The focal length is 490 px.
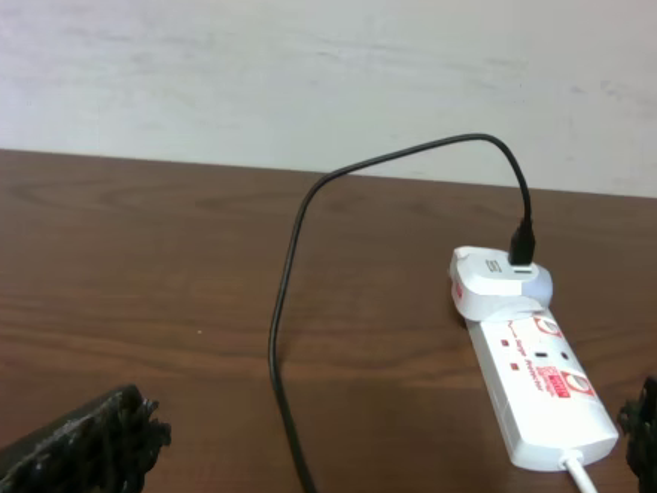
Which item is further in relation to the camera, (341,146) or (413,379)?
(341,146)

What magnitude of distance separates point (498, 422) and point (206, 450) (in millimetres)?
174

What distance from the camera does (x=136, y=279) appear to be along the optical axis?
1.335 feet

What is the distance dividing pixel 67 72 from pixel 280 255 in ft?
1.104

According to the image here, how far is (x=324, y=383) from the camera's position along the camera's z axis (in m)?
0.317

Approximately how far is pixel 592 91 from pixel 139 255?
53.9cm

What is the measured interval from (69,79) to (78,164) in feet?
0.306

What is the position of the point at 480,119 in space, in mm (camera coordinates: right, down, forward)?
(190, -158, 586)

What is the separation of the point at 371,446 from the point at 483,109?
448 mm

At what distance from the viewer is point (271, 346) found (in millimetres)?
337

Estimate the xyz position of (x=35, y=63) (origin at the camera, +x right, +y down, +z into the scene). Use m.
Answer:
(-0.316, -0.199, 0.560)

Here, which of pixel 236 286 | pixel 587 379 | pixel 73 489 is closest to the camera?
pixel 73 489

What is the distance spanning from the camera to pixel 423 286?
0.410 m

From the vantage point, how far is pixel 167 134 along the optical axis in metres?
0.603

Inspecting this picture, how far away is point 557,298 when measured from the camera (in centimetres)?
41.3

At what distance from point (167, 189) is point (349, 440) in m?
0.370

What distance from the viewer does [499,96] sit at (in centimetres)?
57.0

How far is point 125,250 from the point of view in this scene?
44.1cm

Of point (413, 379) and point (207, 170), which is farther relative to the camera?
point (207, 170)

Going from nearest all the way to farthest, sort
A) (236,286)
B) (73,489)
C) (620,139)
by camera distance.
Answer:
1. (73,489)
2. (236,286)
3. (620,139)

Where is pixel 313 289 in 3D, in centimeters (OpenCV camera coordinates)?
(-1.1, 3.6, 40.2)

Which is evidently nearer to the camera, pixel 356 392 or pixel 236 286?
pixel 356 392

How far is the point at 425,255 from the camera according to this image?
0.452m
